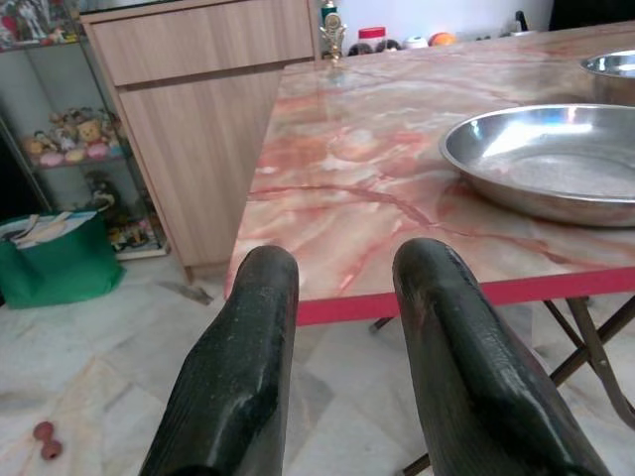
Between point x=187, y=23 and point x=272, y=183, the one lying at greater depth is point x=187, y=23.
Measured from the camera, point x=202, y=52 is 1020 mm away.
The depth of the plate seen at x=546, y=158 is 332 mm.
Taking depth into account, the plate seen at x=546, y=158 and point x=258, y=42 are 875 mm apart.
